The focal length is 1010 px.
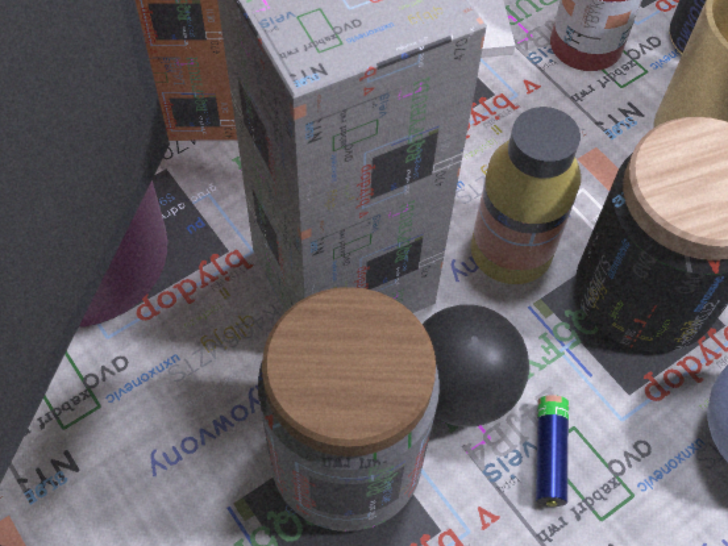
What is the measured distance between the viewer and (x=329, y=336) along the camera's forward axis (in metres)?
0.38

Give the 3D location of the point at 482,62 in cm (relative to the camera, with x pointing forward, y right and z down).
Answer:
(59.8, 7.0, -12.4)

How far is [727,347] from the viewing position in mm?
510

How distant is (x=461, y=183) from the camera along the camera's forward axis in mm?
556

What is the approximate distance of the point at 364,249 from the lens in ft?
1.42

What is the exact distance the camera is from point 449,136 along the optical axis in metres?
0.39

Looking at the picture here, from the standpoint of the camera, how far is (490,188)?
47.5 cm

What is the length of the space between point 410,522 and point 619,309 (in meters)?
0.14

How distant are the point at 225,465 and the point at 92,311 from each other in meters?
0.10

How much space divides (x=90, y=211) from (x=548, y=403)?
0.805 feet

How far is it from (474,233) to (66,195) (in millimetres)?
258

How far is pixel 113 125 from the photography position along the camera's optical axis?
13.03 inches

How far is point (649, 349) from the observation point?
49.9 cm

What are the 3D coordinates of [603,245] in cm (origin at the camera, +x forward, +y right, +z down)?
(46.8, 11.0, -1.3)

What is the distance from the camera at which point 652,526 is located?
465mm

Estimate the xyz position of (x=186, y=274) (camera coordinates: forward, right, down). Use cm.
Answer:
(52.4, -9.3, 0.1)
